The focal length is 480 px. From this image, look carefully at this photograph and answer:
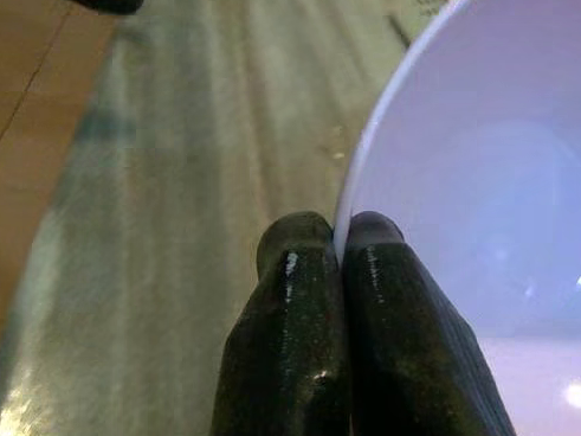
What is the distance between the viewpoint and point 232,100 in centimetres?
22.5

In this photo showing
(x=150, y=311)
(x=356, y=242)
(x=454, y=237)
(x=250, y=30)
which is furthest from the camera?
(x=250, y=30)

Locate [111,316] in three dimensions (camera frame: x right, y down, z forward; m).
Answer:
(-0.051, 0.029, 0.144)

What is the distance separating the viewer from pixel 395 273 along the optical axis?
0.225 feet

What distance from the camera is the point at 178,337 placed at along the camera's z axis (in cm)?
14.7

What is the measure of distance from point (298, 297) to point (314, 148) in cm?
16.7

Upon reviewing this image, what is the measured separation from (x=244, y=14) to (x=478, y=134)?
204 mm

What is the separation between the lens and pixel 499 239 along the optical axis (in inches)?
4.89

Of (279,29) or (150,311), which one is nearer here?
(150,311)

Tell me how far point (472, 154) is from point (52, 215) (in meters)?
0.13

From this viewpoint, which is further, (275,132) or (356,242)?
(275,132)

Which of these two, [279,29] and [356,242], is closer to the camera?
[356,242]

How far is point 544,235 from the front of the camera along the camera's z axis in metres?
0.13

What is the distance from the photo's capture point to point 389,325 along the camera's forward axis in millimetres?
62

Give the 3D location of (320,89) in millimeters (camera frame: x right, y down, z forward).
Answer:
(16, -69, 259)

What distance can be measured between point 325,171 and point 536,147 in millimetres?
111

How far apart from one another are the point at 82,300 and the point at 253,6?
0.21 m

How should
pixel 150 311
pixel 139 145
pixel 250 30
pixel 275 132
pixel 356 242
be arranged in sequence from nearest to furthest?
pixel 356 242, pixel 150 311, pixel 139 145, pixel 275 132, pixel 250 30

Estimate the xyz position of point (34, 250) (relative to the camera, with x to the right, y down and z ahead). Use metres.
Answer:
(-0.076, 0.010, 0.149)

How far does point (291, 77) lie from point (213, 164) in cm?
8.5

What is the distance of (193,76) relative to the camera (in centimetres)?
22.4

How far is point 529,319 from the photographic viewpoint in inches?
5.20

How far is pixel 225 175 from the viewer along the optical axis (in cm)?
19.4
